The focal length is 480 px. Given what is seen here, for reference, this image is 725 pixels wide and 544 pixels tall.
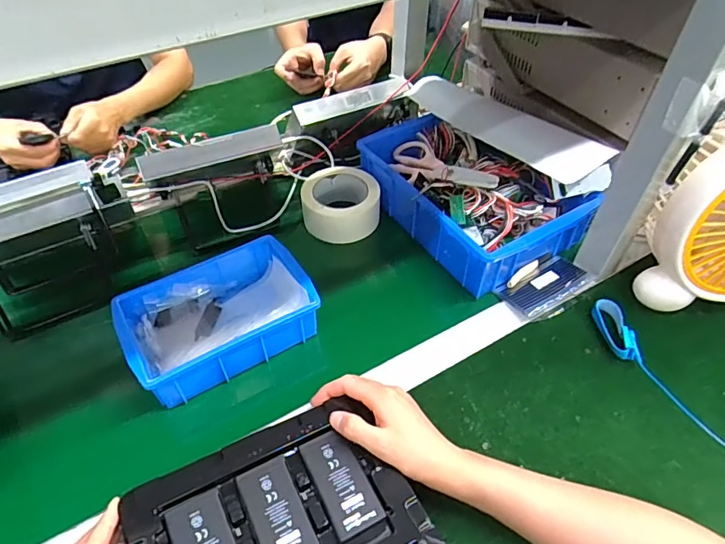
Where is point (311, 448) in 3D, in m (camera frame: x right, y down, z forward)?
(-0.046, 0.160, 0.439)

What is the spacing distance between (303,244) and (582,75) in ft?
1.47

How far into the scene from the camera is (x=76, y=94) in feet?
3.18

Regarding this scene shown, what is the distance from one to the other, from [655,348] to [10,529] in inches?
28.25

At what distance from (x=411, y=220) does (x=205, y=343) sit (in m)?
0.31

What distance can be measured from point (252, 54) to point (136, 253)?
2.680 ft

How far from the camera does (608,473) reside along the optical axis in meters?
0.46

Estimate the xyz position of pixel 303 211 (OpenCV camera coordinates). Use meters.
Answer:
(-0.084, -0.086, 0.690)

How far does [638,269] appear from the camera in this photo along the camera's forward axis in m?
0.59

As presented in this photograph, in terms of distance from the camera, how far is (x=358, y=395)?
453 millimetres

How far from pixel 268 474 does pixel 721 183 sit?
51.2cm

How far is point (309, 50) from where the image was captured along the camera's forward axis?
921 mm

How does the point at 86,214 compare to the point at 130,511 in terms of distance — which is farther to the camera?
the point at 86,214

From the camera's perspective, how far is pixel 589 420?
1.645 ft

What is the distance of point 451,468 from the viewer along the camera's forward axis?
1.359 ft

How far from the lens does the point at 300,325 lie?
1.777ft

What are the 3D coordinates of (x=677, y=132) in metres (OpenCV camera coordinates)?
(0.297, -0.132, 0.454)

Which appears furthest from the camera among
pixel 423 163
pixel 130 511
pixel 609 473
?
pixel 423 163

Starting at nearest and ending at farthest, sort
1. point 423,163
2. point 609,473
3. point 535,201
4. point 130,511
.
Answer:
point 130,511, point 609,473, point 535,201, point 423,163

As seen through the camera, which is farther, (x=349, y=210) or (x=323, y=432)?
(x=349, y=210)

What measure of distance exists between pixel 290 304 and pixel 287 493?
22.4cm

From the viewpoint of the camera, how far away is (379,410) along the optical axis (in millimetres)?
435
